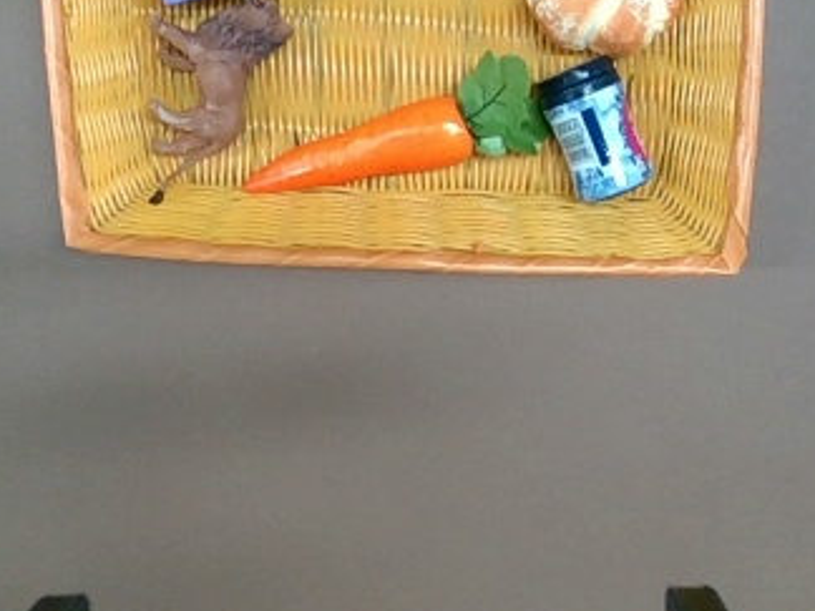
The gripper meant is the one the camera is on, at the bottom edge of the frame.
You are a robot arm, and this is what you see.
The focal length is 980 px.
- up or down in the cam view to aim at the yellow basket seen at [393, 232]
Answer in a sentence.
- Judging by the wrist camera, the tool tip reaches alignment with the yellow basket by moving up.
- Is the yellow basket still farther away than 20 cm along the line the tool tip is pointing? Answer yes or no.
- yes
